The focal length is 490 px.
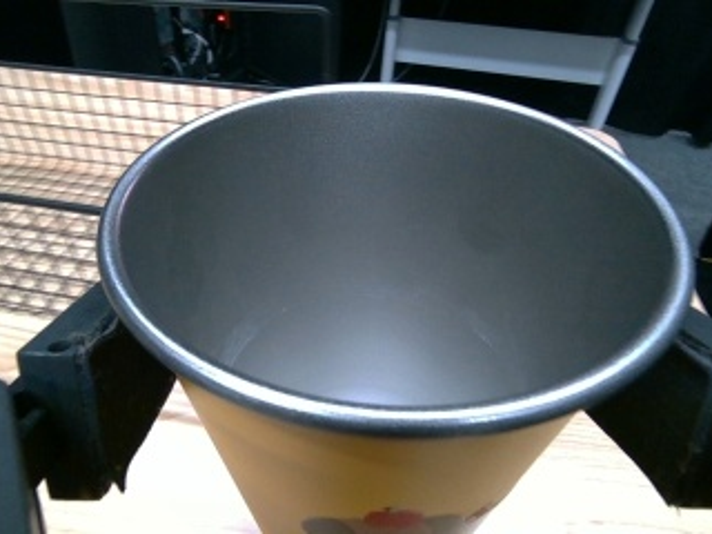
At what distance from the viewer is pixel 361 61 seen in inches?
76.38

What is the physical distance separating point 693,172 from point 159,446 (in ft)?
6.413

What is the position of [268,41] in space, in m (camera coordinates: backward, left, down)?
(-1.774, 0.328, -0.840)

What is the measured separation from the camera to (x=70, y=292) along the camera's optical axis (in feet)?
0.820

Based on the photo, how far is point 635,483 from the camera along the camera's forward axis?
0.194 meters

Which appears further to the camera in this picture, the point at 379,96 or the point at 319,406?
the point at 379,96

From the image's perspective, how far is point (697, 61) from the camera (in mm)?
1717

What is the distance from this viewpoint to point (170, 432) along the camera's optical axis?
0.196 metres

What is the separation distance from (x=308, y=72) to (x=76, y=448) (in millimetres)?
1739

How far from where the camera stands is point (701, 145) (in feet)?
6.035

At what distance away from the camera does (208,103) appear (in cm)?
44.2

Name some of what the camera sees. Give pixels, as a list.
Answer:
- cup [394, 301]

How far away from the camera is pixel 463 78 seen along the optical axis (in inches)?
80.63

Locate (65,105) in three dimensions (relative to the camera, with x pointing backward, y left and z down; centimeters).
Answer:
(-42.6, 26.7, -14.9)

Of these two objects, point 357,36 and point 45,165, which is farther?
point 357,36

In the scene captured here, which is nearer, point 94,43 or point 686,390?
point 686,390

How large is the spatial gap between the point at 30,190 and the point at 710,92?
2.149 metres

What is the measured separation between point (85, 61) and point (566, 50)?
4.914ft
